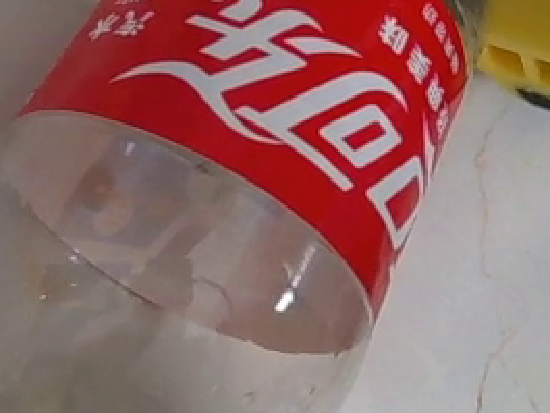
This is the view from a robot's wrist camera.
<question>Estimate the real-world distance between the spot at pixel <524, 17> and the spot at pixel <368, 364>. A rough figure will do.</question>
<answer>approx. 3 in</answer>
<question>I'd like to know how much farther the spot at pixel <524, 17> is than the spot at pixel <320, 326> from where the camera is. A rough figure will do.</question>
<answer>approx. 3 in</answer>
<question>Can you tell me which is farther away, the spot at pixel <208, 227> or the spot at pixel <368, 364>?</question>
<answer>the spot at pixel <368, 364></answer>
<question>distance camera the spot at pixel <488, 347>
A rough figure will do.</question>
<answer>approx. 8 in</answer>
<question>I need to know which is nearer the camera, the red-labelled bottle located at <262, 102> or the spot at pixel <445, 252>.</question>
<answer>the red-labelled bottle located at <262, 102></answer>
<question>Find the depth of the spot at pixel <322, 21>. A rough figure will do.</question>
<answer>approx. 4 in</answer>
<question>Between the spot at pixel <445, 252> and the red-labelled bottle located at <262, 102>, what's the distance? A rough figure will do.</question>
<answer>approx. 4 in</answer>
